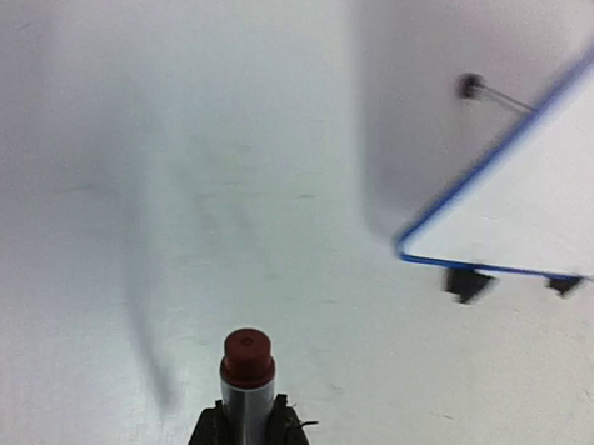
[request] Quick check: how far is the point at column 433, row 5 from the point at column 20, row 155? Answer in inches. Reply in plain English.
[reply] 11.0 inches
[request] How far is the point at column 133, row 166 to the point at column 46, row 360? Answer in inches. Reply in plain English.
[reply] My estimate is 4.2 inches.
[request] The point at column 20, row 155 and the point at column 433, row 5: which of them is farther from the lens? Reply in plain English.
[reply] That would be the point at column 433, row 5.
